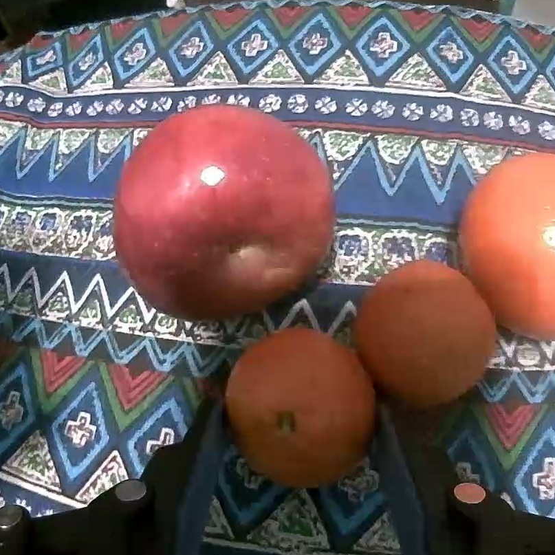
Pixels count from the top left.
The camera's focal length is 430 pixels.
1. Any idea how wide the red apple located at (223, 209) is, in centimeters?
~6.8 cm
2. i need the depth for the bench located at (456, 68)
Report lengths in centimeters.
~18.6 cm
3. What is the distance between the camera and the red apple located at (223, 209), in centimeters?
~11.1 cm
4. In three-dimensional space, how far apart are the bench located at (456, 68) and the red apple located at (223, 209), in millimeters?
~161 mm
